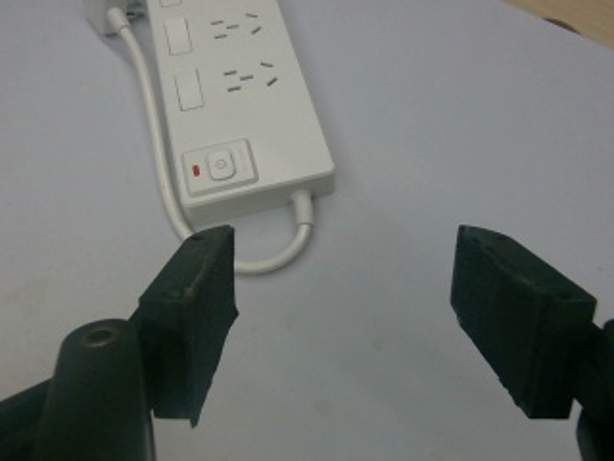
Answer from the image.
**Can the camera see the power strip right now? Write 1 for yes and 0 for no.**
1

**Is the surface at [246, 125] more distant from the camera than 13 cm? Write 1 for yes and 0 for no.**
1

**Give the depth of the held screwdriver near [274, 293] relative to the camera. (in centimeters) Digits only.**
Not visible

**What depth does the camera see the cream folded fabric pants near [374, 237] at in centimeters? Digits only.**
Can't see any cream folded fabric pants

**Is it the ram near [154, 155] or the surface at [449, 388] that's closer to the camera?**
No ram in view

